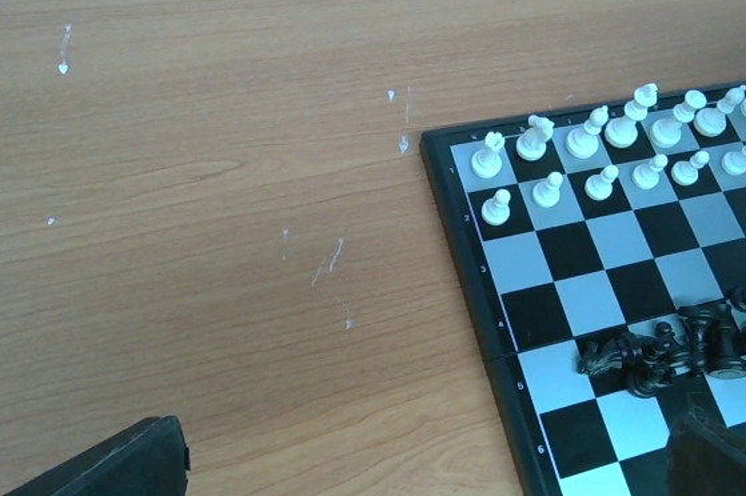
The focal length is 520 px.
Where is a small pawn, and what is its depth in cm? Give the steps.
Pixel: (597, 186)
Edge pixels: (586, 194), (617, 175)
Size in pixels = √((617 - 586)² + (194 - 175)²) = 36 px
Actual size ≈ 2.1 cm
Depth = focal length × actual size / size in pixels = 520 × 2.1 / 36 = 30.3 cm
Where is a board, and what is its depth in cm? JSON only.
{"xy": [574, 272], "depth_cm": 28.8}
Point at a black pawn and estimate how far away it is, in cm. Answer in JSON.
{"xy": [745, 299], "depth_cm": 28.4}
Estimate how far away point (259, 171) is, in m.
0.31
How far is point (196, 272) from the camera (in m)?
0.28
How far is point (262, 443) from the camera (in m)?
0.26
